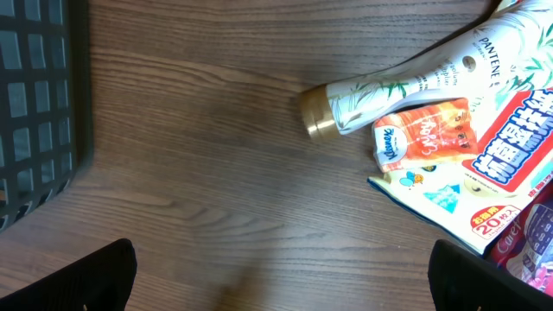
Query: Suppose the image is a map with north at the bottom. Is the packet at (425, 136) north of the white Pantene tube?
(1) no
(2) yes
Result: (2)
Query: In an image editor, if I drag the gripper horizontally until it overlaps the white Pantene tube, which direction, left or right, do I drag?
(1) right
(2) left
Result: (1)
